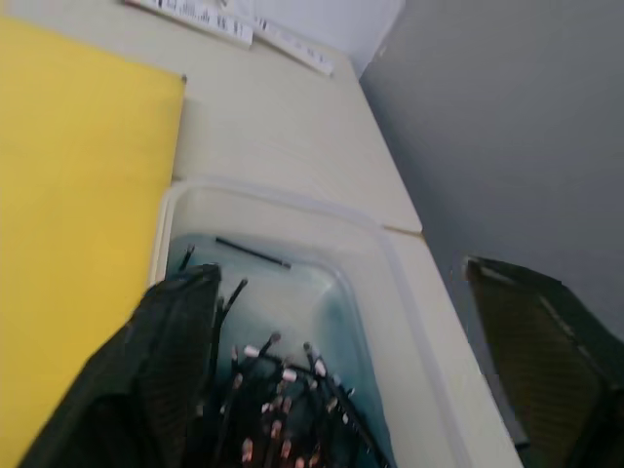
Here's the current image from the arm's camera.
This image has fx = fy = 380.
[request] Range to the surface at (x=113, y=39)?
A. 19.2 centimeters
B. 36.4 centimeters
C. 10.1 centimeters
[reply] B. 36.4 centimeters
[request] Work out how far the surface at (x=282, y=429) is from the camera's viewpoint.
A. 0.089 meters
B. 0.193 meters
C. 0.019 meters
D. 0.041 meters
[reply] B. 0.193 meters
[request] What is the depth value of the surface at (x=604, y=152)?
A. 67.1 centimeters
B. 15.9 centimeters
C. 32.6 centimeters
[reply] C. 32.6 centimeters
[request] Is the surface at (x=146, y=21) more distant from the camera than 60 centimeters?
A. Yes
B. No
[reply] B. No
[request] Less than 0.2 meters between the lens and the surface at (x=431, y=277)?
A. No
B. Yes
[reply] A. No
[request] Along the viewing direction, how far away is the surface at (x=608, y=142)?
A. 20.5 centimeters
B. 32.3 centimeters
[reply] B. 32.3 centimeters
